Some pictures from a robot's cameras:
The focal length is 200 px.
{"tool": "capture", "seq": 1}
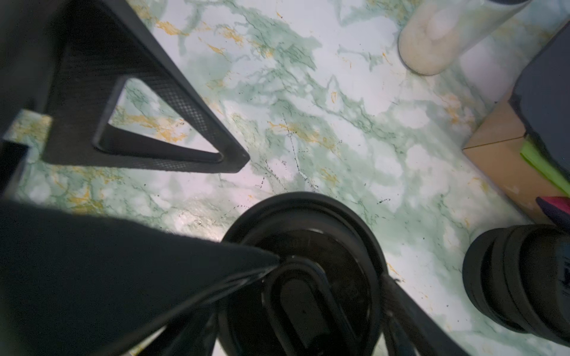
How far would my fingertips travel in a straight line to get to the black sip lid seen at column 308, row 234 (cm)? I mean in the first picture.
approximately 2.6cm
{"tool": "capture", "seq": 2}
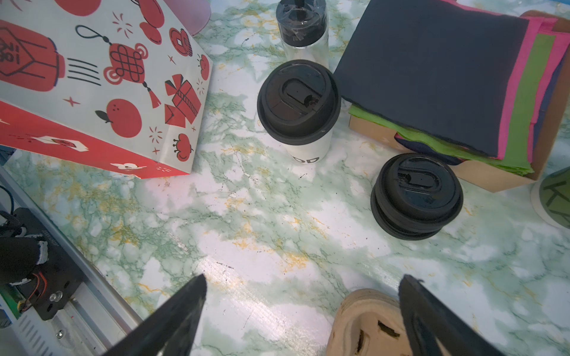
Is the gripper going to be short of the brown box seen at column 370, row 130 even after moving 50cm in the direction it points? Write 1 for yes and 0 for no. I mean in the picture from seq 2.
0
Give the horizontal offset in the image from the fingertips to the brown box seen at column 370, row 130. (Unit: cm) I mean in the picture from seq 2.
right by 10.0cm
